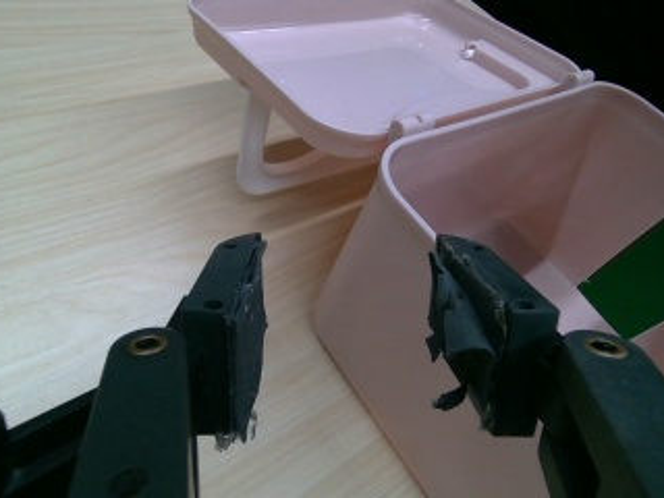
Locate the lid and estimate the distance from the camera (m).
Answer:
[360,71], 0.287 m

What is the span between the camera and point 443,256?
10.9 cm

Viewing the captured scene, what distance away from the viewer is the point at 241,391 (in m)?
0.08

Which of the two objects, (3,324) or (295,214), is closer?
(3,324)

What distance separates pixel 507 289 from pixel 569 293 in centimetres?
29.8

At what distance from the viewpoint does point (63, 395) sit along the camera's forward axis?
206mm

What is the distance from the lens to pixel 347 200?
1.113 ft

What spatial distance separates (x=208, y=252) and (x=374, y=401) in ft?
0.43

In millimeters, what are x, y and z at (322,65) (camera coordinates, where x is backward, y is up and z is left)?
(-280, 115, 6)

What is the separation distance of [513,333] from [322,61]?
0.813ft

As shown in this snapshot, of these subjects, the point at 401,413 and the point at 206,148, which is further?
the point at 206,148

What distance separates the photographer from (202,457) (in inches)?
8.19

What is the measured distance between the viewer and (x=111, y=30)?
0.38 m

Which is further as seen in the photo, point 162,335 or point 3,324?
point 3,324

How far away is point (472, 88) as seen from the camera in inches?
12.07

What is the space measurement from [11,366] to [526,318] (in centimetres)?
23.0

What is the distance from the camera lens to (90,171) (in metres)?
0.28

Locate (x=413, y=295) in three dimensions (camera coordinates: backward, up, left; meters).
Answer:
(-0.182, -0.019, -0.032)
